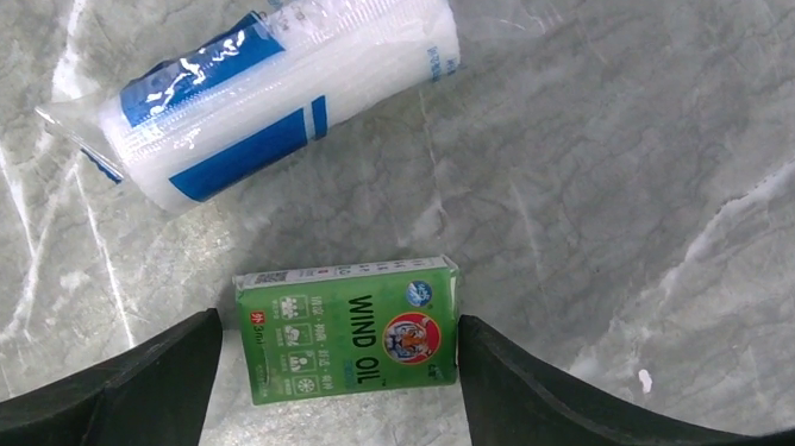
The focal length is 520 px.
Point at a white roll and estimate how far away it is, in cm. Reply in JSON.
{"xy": [232, 105], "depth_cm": 11.1}
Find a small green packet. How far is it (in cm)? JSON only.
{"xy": [348, 327], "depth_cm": 13.4}
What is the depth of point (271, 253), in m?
0.150
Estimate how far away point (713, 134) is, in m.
0.138
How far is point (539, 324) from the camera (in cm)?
15.3
